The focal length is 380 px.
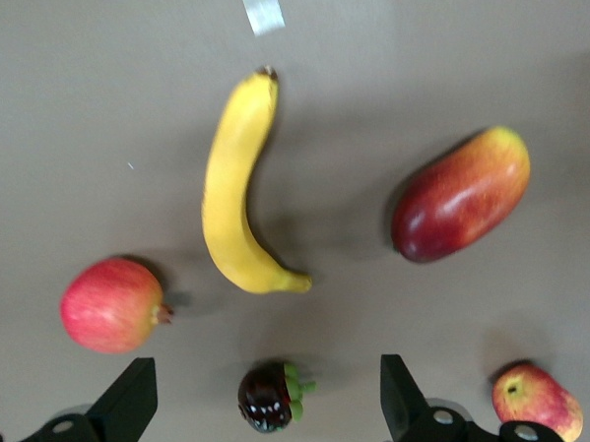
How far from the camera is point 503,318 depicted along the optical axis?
374 mm

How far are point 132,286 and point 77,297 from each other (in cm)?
4.0

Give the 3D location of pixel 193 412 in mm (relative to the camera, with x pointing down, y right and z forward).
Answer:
(215, -113, 424)

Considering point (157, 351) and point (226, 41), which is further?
point (157, 351)

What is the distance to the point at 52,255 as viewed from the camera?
348 mm

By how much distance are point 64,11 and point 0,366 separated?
360 millimetres

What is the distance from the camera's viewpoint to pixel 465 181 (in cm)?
27.1

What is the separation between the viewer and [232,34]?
0.28m

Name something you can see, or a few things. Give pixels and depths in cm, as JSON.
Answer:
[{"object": "mangosteen", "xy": [269, 397], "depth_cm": 35.3}, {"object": "apple", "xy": [538, 403], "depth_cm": 34.7}, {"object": "oblong red-yellow mango", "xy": [459, 191], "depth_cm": 27.1}, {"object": "round red pomegranate", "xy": [110, 303], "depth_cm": 29.5}, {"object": "banana", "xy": [234, 191], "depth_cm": 29.4}]

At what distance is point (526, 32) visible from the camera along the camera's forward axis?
278mm

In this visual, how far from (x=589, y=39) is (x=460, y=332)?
0.885 feet

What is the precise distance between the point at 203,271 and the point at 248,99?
0.542 ft

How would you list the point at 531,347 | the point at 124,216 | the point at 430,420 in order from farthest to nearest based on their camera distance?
the point at 531,347
the point at 124,216
the point at 430,420

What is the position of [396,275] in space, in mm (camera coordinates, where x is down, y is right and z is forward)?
(50, 94, 355)

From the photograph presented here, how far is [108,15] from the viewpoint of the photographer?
0.898 ft

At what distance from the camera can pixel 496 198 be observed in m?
0.27

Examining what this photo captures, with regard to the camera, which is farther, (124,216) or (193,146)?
(124,216)

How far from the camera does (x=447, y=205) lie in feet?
0.90
